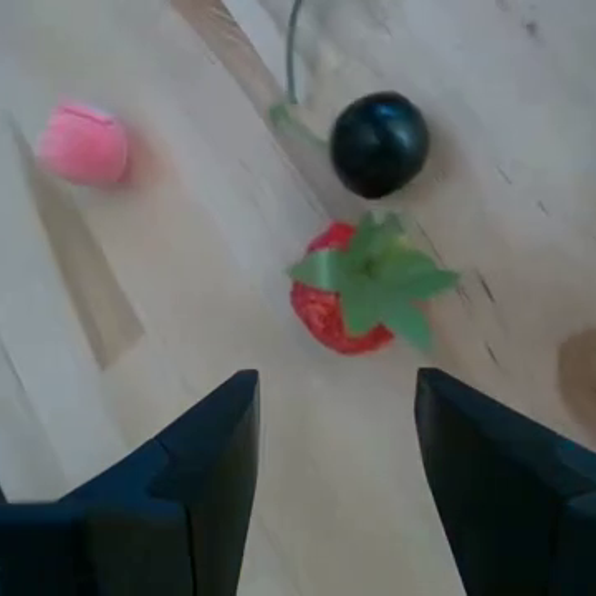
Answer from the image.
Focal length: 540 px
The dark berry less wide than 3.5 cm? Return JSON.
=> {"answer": true}
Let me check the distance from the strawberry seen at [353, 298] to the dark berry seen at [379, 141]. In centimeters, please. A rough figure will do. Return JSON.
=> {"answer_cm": 4}
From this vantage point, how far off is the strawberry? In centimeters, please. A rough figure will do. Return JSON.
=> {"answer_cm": 13}
